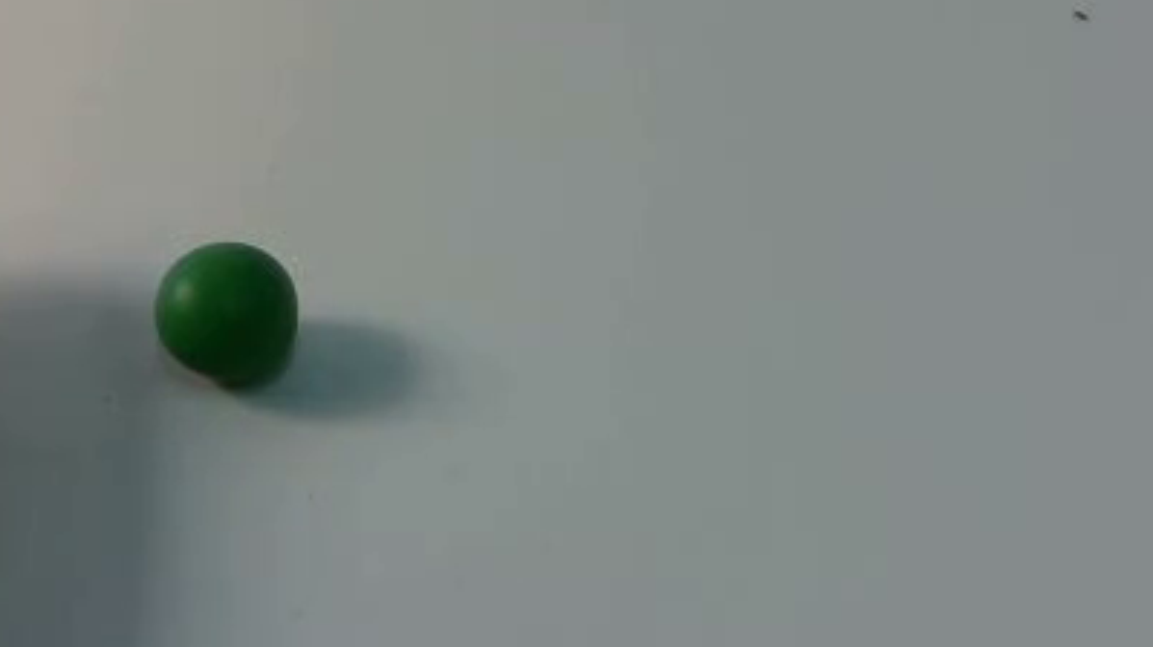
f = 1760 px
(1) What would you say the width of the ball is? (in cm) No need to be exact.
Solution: 4 centimetres
